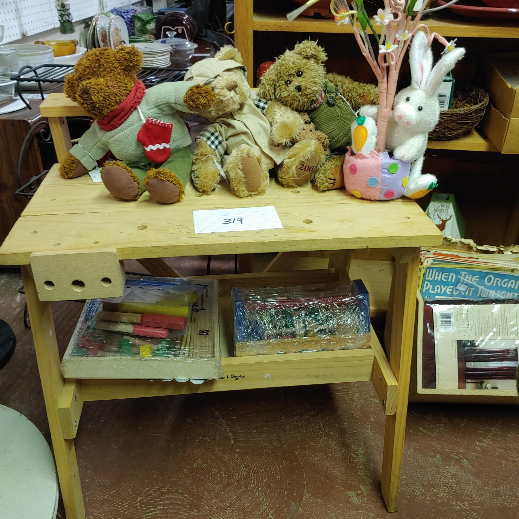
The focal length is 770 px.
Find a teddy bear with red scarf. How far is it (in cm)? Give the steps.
Position in the image: (133, 125)
Edge pixels: (94, 49), (171, 202)
Span in the image = √((171 − 94)² + (202 − 49)²) = 171 px
Actual span ≈ 26.1 cm
Distance = focal length × actual span / span in the image = 770 × 26.1 / 171 = 117.5 cm
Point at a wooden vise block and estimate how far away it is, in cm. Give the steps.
Position in the image: (78, 274)
Edge pixels: (33, 274), (123, 274)
Span in the image = 123 − 33 = 90 px
Actual span ≈ 12.3 cm
Distance = focal length × actual span / span in the image = 770 × 12.3 / 90 = 105.2 cm
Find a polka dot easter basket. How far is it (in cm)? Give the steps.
Position in the image: (375, 175)
Edge pixels: (344, 170), (407, 180)
Span in the image = √((407 − 344)² + (180 − 170)²) = 64 px
Actual span ≈ 9.8 cm
Distance = focal length × actual span / span in the image = 770 × 9.8 / 64 = 117.9 cm
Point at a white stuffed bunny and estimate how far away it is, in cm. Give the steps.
Position in the image: (416, 111)
Edge pixels: (404, 194), (424, 34)
Span in the image = √((424 − 404)² + (194 − 34)²) = 161 px
Actual span ≈ 24.3 cm
Distance = focal length × actual span / span in the image = 770 × 24.3 / 161 = 116.2 cm
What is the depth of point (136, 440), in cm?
142.6
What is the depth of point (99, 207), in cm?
115.6
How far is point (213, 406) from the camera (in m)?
1.509
